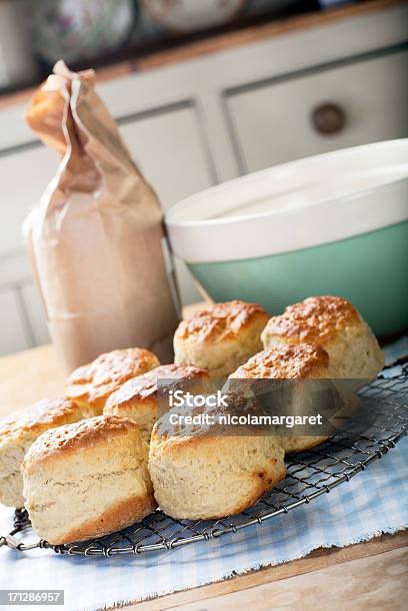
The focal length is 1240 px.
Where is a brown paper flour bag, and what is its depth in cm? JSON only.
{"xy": [96, 233], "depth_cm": 86.1}
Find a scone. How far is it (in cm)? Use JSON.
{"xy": [211, 470], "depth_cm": 63.1}
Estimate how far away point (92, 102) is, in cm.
87.3
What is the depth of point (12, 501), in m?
0.705
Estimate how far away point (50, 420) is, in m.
0.709
